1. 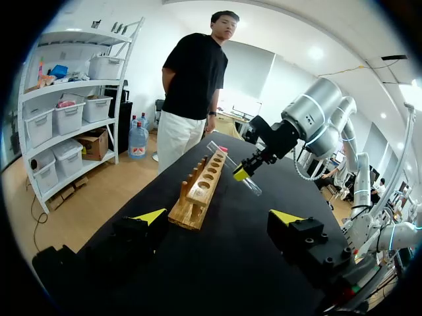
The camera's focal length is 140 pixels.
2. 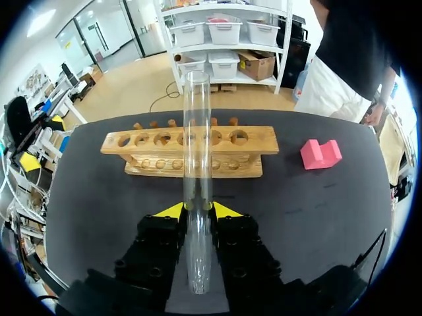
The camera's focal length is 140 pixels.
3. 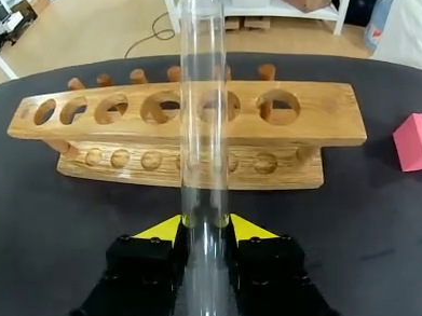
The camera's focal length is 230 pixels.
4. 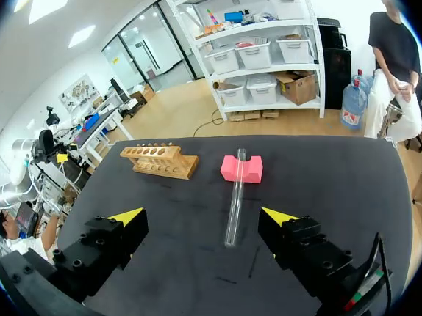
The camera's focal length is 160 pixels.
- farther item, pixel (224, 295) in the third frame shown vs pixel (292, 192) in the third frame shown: Pixel (292, 192) in the third frame shown.
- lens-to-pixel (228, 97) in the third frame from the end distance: 141.6 centimeters.
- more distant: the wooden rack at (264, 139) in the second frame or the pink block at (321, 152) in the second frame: The pink block.
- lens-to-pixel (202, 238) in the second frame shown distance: 8.8 centimeters.
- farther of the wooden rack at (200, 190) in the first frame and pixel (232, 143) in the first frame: Pixel (232, 143) in the first frame.
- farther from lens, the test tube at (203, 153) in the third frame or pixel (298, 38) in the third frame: Pixel (298, 38) in the third frame.
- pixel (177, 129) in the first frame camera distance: 82.6 centimeters.
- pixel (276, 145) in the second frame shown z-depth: 14.0 centimeters.
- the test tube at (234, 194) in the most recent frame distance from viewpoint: 29.5 centimeters.
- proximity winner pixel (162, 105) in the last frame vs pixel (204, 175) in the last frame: Pixel (204, 175) in the last frame.
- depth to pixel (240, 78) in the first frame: 249.9 centimeters.
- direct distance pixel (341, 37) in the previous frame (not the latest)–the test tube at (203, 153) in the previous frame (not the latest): 167.4 centimeters.
